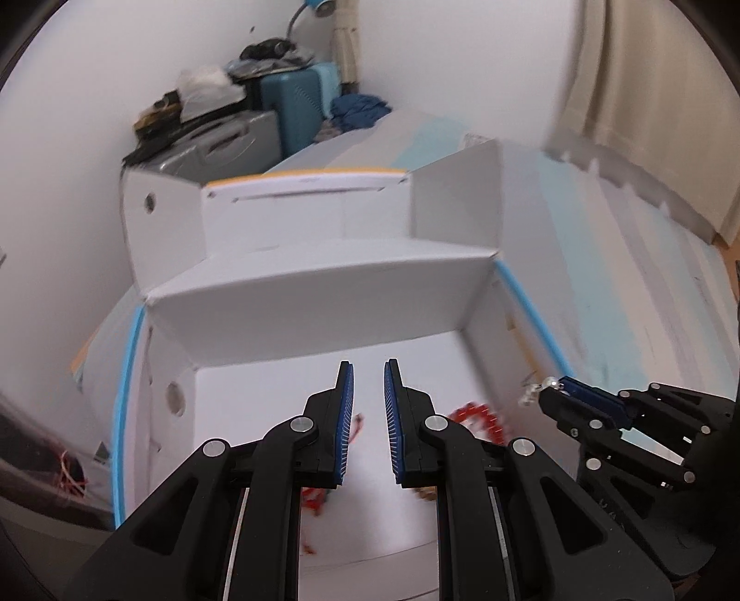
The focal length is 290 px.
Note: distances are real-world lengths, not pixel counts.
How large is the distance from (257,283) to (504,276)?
220 mm

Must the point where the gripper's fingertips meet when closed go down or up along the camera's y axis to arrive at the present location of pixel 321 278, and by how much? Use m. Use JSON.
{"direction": "up", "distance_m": 0.055}

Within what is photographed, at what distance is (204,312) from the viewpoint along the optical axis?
8.65 inches

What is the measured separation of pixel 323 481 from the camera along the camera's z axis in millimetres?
62

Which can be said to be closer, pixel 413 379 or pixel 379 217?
pixel 413 379

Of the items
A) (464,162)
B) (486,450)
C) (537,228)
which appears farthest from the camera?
(537,228)

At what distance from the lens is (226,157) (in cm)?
58.3

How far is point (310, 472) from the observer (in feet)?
0.203

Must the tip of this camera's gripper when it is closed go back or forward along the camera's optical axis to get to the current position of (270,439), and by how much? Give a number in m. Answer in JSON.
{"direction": "back", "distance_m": 0.063}

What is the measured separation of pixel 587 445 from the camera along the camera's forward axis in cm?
9.0

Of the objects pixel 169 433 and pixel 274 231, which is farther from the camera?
pixel 274 231

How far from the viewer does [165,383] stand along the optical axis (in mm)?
203

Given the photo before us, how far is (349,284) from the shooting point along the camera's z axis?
0.791ft

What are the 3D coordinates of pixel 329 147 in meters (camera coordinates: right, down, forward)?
(-0.116, -0.478, 0.770)

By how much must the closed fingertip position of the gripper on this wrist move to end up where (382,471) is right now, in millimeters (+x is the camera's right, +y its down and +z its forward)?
(13, 119, 97)

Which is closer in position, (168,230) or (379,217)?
(168,230)

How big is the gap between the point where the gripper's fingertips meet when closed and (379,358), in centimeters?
18.1

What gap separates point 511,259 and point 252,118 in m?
0.743

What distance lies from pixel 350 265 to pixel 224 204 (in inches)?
11.18

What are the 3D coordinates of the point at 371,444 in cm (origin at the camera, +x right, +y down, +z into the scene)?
(0.3, 13.3, 24.5)

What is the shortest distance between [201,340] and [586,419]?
310 mm

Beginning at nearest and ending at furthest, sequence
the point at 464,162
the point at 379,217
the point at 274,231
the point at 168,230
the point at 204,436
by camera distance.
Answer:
the point at 204,436 → the point at 168,230 → the point at 464,162 → the point at 274,231 → the point at 379,217

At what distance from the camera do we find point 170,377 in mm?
216

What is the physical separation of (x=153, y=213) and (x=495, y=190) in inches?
13.61

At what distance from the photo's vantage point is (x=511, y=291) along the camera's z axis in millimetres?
237

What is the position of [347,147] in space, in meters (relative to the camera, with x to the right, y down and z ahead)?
(-0.064, -0.477, 0.773)

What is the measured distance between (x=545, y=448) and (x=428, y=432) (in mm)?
212
